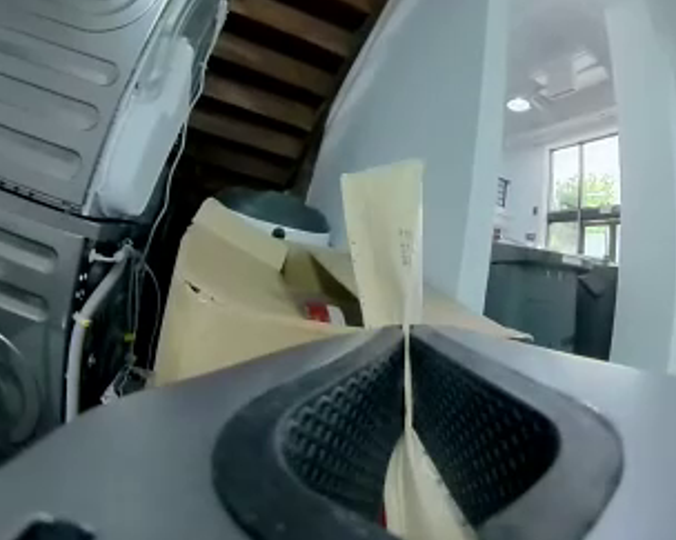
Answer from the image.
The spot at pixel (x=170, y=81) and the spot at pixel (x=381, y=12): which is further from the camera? The spot at pixel (x=381, y=12).
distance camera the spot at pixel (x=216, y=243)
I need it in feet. ~2.5 ft.
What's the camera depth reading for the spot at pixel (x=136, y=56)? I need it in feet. ~1.7 ft.
